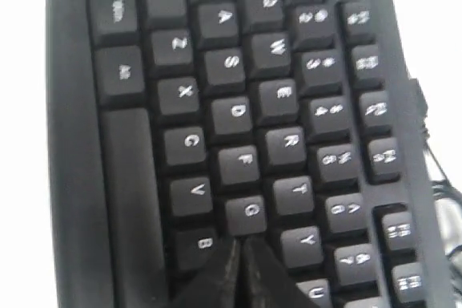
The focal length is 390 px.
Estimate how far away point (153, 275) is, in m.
0.138
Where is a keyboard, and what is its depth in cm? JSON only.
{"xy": [133, 200], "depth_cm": 14.1}
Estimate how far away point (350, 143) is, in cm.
15.4
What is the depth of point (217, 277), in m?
0.089
